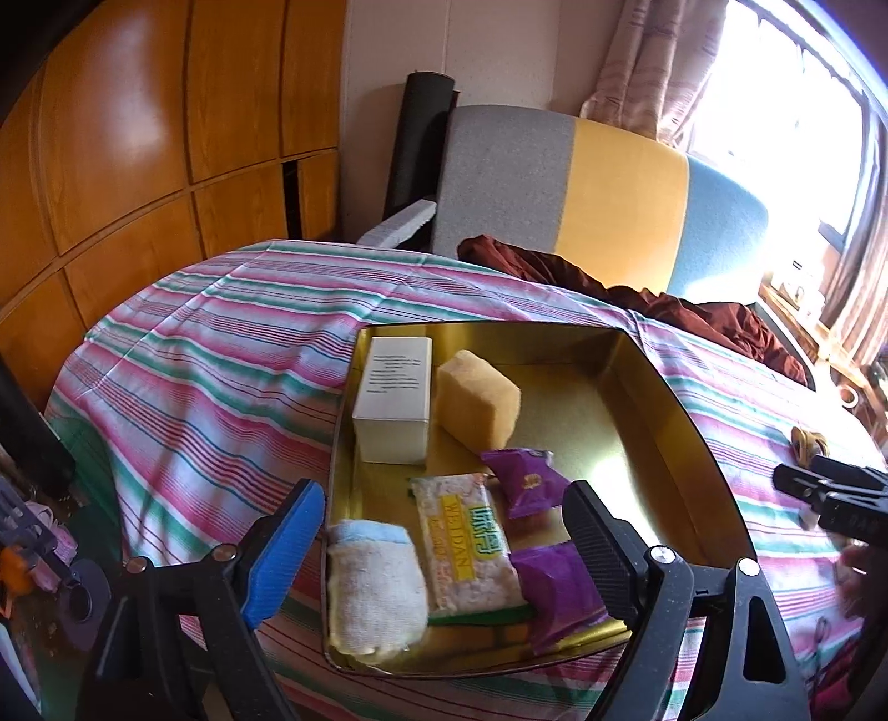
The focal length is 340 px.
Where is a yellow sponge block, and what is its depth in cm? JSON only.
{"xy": [476, 401], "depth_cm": 24.1}
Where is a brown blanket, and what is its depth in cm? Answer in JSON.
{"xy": [720, 319], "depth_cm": 54.6}
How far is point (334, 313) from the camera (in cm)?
40.0
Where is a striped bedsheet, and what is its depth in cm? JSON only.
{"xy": [198, 399], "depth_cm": 27.5}
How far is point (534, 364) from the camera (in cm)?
35.1
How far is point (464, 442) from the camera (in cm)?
26.6
